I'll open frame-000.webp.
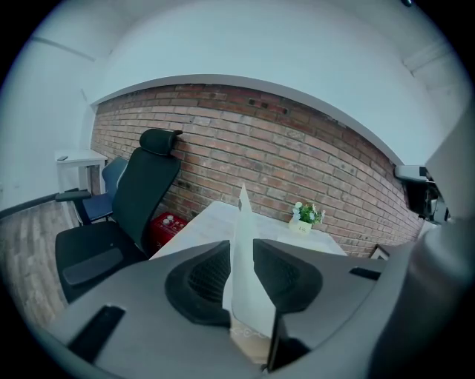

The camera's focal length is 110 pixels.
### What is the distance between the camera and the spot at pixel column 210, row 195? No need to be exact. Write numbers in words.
Six hundred eighty-five millimetres

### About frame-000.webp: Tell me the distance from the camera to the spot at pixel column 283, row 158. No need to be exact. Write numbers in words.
Five hundred eighty-four millimetres

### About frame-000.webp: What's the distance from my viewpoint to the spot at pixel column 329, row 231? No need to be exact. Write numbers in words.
Six hundred eighteen millimetres

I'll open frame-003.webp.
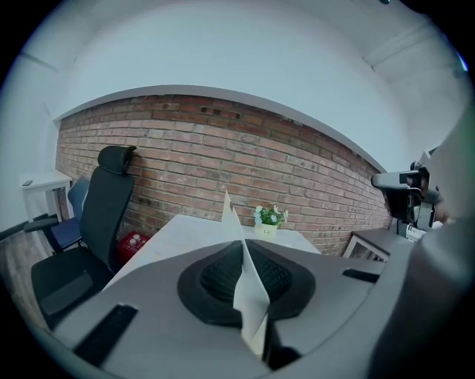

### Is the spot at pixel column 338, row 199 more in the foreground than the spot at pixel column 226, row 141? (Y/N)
N

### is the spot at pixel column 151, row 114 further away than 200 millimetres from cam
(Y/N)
Y

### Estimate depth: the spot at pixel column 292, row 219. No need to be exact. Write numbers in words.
Six hundred eighty-eight millimetres

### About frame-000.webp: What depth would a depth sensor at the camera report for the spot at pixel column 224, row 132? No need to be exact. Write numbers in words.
Six hundred one millimetres

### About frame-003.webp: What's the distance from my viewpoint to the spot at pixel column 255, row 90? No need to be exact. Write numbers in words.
Four hundred twelve millimetres

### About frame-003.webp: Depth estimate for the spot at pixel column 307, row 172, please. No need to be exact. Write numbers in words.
Six hundred forty-eight millimetres

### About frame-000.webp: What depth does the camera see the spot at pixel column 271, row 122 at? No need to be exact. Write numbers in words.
Five hundred fifty-four millimetres

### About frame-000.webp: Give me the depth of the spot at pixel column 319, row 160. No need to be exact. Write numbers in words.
Five hundred fifty-four millimetres

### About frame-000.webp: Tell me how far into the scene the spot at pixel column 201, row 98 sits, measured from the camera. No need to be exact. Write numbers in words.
Five hundred seventy-four millimetres

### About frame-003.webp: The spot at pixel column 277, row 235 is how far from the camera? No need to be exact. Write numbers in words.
Six hundred seventeen millimetres

